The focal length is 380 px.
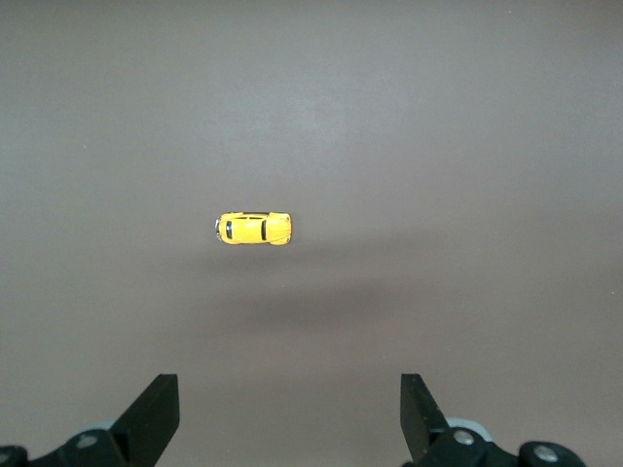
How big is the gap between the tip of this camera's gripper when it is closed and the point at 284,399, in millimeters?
499

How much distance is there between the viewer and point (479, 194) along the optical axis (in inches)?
22.33

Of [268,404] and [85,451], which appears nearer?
[85,451]

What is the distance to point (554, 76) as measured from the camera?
1.771 feet

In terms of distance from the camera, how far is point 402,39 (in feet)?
1.730

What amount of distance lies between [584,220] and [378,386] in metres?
0.416

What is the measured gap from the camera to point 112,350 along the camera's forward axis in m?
0.598

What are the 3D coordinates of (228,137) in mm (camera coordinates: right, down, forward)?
(-125, -145, 546)

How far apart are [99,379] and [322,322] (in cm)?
37.4

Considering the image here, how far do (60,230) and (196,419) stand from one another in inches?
14.54

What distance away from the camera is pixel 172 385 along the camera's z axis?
0.494 ft

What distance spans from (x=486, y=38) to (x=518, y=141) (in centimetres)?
15.4

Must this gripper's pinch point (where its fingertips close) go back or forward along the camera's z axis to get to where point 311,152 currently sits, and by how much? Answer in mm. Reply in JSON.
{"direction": "forward", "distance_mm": 388}

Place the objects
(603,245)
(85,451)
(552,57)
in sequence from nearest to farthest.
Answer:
(85,451) < (552,57) < (603,245)

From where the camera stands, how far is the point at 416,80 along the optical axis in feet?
1.763

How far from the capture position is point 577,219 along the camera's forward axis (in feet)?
1.893

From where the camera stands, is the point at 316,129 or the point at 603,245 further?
the point at 603,245

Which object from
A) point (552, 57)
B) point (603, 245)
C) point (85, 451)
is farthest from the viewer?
point (603, 245)

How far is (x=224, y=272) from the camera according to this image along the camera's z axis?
581 millimetres

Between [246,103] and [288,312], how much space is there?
320 millimetres

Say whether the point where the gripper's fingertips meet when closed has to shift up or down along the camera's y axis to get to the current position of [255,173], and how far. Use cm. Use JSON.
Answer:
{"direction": "up", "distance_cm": 15.7}

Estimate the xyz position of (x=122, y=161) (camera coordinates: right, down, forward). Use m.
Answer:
(-0.281, -0.112, 0.548)

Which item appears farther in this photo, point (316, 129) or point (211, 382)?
point (211, 382)

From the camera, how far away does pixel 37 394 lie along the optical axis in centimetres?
60.8

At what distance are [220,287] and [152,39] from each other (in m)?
0.368

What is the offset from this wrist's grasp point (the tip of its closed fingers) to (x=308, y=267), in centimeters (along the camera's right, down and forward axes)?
(0.0, -1.7, 41.7)

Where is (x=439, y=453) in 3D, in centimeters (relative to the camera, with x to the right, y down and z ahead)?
(3.3, 5.7, 9.8)
